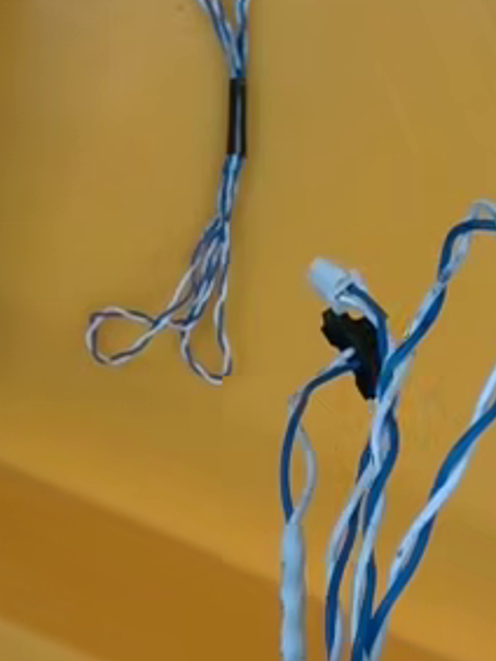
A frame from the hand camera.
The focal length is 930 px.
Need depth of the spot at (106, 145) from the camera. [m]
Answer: Looks like 0.263 meters.
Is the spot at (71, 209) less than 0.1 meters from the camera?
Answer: No.
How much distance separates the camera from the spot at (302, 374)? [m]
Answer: That's 0.269 meters.
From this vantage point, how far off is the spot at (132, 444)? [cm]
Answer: That's 28.4 centimeters.
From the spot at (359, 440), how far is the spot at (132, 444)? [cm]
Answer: ~6.9 centimeters
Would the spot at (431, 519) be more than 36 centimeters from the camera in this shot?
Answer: No.
